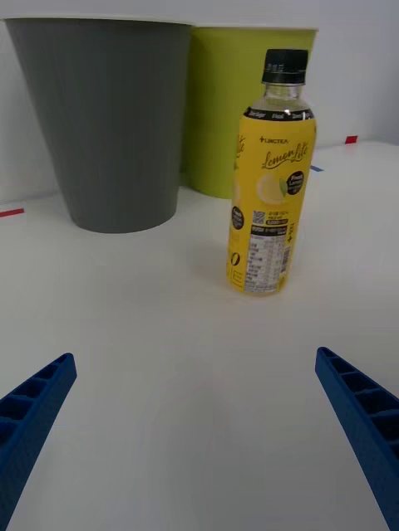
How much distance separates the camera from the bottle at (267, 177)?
The camera is 0.256 metres from the bottle at (267, 177).

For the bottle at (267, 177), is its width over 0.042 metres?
yep

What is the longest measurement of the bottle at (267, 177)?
Looks like 0.203 metres.

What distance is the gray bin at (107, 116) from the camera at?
0.340 metres from the camera.

